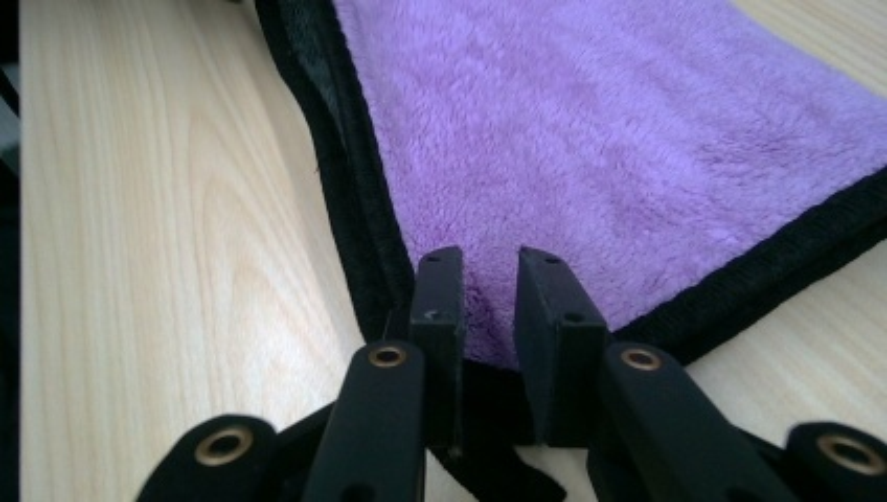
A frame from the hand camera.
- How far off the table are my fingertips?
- approximately 2.2 centimetres
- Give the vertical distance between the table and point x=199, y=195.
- approximately 0.0 centimetres
